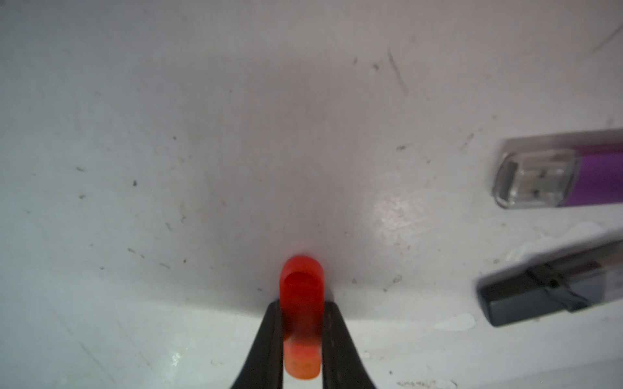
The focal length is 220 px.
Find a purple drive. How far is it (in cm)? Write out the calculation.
Pixel: (555, 177)
Opposite edges: (557, 149), (559, 206)
Apparent size = sqrt((559 - 557)^2 + (206 - 149)^2) = 57 px
Real size: about 1.6 cm
Depth = focal length * real size / apparent size = 220 * 1.6 / 57 = 6.2 cm
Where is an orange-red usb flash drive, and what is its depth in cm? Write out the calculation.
Pixel: (301, 281)
Opposite edges: (282, 317), (322, 317)
Apparent size = 322 - 282 = 40 px
Real size: about 1.5 cm
Depth = focal length * real size / apparent size = 220 * 1.5 / 40 = 8.2 cm
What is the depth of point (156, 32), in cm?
5.7
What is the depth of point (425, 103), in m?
0.06
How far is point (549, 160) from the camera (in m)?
0.06
